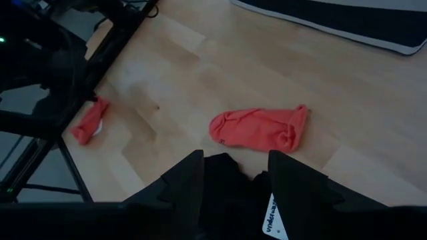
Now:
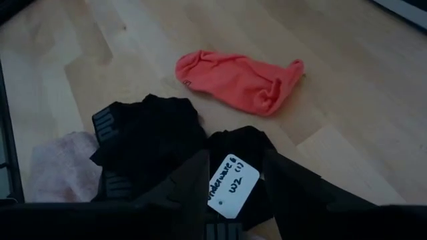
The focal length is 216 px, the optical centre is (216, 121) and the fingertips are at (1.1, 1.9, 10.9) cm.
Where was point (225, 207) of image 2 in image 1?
[282, 233]
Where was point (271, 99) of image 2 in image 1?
[291, 138]
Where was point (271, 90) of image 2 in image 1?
[288, 132]
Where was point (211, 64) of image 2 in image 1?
[235, 121]
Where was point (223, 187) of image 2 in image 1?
[276, 219]
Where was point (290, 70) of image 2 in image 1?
[297, 114]
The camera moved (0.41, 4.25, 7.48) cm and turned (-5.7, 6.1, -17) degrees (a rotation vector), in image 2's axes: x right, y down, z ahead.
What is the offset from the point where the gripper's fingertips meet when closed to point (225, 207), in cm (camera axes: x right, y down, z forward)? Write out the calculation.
Match in image 1: (282, 233)
Lens distortion: small, but the point shifts too little to triangulate reliably
Estimated depth ~ 18.5 cm
Right of the camera = (x - centre x) * depth / focal length = (225 - 216) * 18.5 / 216 = 0.8 cm
Down from the camera = (y - centre y) * depth / focal length = (207 - 121) * 18.5 / 216 = 7.4 cm
Offset = (right, down, depth) - fingertips = (0.8, 7.4, 18.5) - (1.1, 1.9, 10.9) = (-0.3, 5.5, 7.6) cm
Is that point where the fingertips would close? no
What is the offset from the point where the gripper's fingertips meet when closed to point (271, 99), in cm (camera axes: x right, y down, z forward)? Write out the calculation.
Match in image 1: (291, 138)
Lens distortion: small
With the camera's turn undone = (291, 138) rotated by (5.7, -6.1, 17) degrees = (261, 134)
Disparity in y = 134 - 99 = 35 px
Pixels from centre = 134 - 121 = 13 px
Depth = (focal length * move down - pixels from centre * move ahead) / disparity = (216 * 4.25 - 13 * 7.48) / 35 = (918 - 97.24) / 35 = 820.76 / 35 = 23.5 cm
Right of the camera = (x - centre x) * depth / focal length = (271 - 216) * 23.5 / 216 = 6.0 cm
Down from the camera = (y - centre y) * depth / focal length = (99 - 121) * 23.5 / 216 = -2.4 cm
Offset = (right, down, depth) - fingertips = (6.0, -2.4, 23.5) - (1.1, 1.9, 10.9) = (4.9, -4.3, 12.6) cm
Is that point where the fingertips would close? no
